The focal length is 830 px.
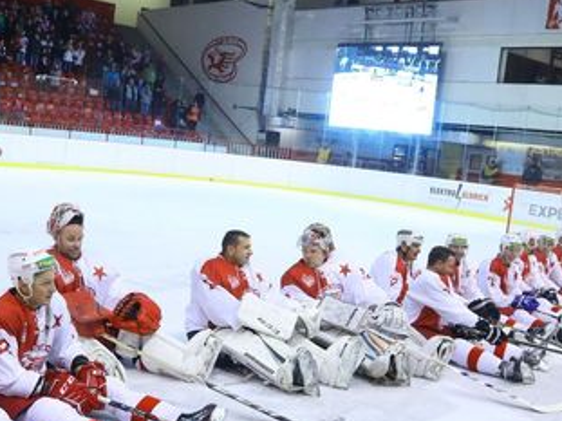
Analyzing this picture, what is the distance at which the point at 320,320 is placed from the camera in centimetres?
544

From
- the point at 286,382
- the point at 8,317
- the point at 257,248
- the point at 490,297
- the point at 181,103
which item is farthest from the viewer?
the point at 181,103

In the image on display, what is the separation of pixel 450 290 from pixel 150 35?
2682cm

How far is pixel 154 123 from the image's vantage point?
23.7 m

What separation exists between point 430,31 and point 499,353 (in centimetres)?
1802

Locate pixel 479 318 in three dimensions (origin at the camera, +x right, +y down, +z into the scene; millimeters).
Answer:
(1422, 784, 6013)

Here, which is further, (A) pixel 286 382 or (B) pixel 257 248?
(B) pixel 257 248

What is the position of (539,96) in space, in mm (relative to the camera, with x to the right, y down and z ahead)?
(6047, -2637, 20230)

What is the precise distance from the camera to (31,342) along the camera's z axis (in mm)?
3541

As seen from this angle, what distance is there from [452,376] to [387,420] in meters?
1.27

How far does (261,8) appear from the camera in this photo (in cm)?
2733

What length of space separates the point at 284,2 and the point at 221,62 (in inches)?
142

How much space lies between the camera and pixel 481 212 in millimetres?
17913

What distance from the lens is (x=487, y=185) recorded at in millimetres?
18304

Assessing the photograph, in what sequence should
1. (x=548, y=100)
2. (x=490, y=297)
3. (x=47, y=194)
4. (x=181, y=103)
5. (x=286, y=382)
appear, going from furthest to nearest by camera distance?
(x=181, y=103) → (x=548, y=100) → (x=47, y=194) → (x=490, y=297) → (x=286, y=382)

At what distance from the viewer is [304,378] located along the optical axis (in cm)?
488

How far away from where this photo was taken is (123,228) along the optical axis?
11.0 m

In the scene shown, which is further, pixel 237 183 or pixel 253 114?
pixel 253 114

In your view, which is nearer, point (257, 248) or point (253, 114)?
point (257, 248)

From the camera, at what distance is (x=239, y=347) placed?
16.4 ft

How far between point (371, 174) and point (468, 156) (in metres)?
2.23

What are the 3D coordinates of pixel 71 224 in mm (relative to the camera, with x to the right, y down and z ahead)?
(-1206, 84, 4725)

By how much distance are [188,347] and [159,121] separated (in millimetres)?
20070
